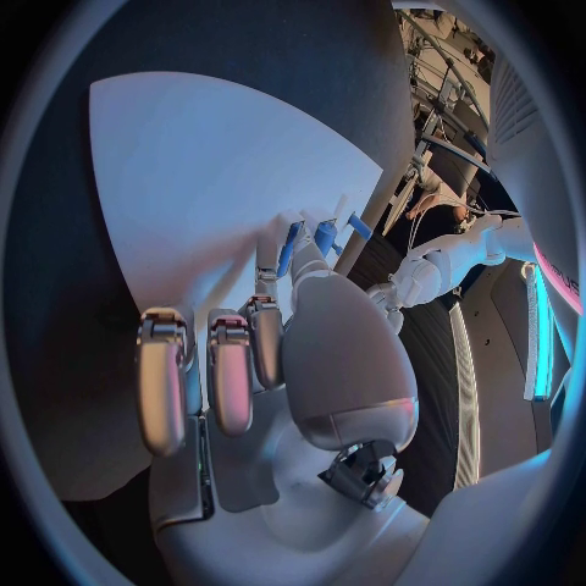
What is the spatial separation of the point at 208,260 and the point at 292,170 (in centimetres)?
7.9

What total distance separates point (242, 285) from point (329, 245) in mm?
90

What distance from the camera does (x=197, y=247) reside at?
87 mm

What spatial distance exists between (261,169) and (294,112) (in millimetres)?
37

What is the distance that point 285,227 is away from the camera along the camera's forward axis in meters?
0.130

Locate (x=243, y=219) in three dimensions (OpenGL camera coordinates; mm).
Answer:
(-30, 39, -103)

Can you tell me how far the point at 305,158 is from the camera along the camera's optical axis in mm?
110

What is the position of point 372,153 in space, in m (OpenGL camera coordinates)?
(0.124, 0.165, -0.191)

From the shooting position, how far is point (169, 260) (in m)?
0.076

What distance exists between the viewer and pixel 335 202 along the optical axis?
186 mm

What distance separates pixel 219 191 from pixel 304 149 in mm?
69

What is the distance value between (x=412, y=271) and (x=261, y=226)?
37.8cm

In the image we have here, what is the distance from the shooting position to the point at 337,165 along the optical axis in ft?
0.477

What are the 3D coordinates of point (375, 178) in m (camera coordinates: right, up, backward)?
(0.165, 0.173, -0.259)

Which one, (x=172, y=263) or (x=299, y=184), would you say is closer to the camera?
(x=172, y=263)

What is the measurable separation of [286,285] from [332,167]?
0.422ft

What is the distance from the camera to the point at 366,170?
206 mm

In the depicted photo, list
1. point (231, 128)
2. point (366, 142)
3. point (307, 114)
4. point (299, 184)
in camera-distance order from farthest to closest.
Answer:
point (366, 142)
point (299, 184)
point (307, 114)
point (231, 128)

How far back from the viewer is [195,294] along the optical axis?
107 mm

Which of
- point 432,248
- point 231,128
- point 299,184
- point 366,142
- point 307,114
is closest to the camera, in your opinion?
point 231,128

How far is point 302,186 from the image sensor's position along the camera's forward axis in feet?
0.416

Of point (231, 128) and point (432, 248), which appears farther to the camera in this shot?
point (432, 248)

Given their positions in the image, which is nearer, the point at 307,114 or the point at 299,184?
the point at 307,114
